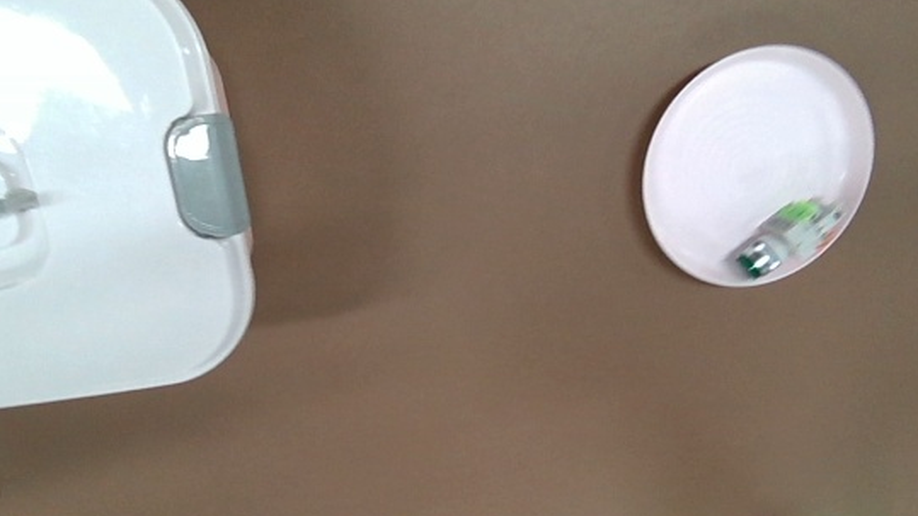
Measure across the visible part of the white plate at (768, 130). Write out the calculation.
True size ≈ 18.2 cm
Edges: (644, 166), (871, 166)
Size in the image = 871 - 644 = 227 px
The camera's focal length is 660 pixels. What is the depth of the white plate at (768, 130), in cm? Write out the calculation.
Depth = focal length * true size / size in the image = 660 * 18.2 / 227 = 52.9 cm
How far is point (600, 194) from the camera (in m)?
0.53
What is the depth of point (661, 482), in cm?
62.4
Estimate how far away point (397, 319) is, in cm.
55.7
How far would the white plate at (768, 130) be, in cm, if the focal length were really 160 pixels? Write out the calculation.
Depth = focal length * true size / size in the image = 160 * 18.2 / 227 = 12.8 cm
